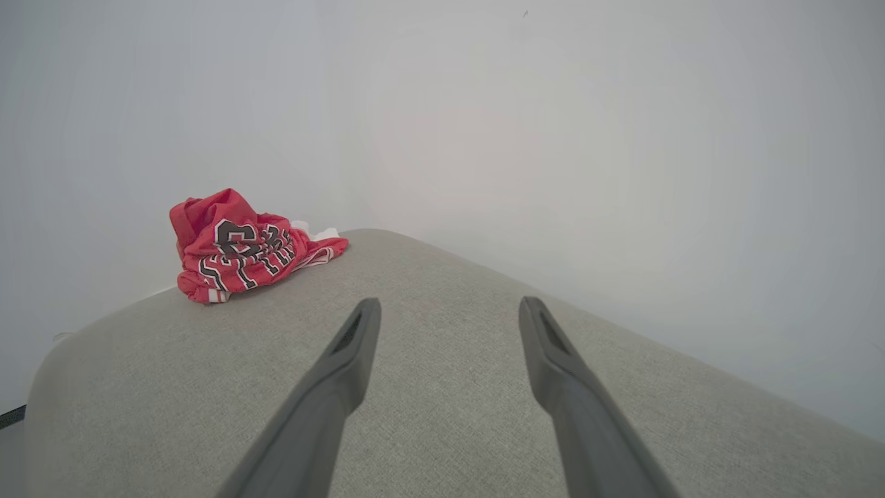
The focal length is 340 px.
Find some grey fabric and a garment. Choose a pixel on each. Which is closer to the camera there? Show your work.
Grey fabric: at (164, 384), depth ~ 30.4 cm
Garment: at (244, 247), depth ~ 41.1 cm
Comparison: 30.4 < 41.1
Closer: grey fabric
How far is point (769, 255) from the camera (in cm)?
38.2
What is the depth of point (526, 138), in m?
0.524
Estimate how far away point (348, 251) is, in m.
0.520
